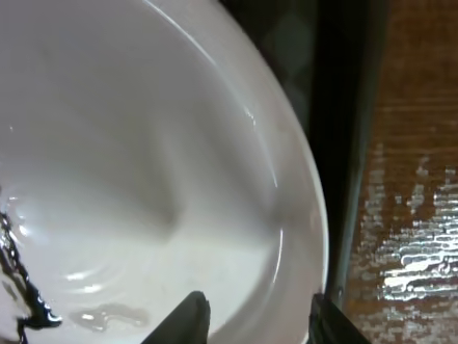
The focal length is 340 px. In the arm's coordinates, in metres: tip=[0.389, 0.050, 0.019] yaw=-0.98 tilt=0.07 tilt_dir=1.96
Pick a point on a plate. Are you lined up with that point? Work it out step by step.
Plate: at (134, 156)
Where the gripper would land: (259, 267)
Offset right in the image ≈ -0.039 m
Offset up in the image ≈ 0.037 m
Image right, in the arm's axes = (cos(yaw), sin(yaw)) = (cos(-0.98), sin(-0.98)) = (0.557, -0.830)
Image up, in the arm's axes = (-sin(yaw), cos(yaw)) = (0.830, 0.557)
Move = offset right · image right + offset up · image up = -0.039 · (0.557, -0.830) + 0.037 · (0.830, 0.557) = (0.009, 0.053) m
New position = tip + move = (0.389, 0.050) + (0.009, 0.053) = (0.398, 0.103) m
Length of the move = √(0.009² + 0.053²) = 0.054 m
Lined up (within 0.02 m)? 0.054 ≥ 0.02, so no
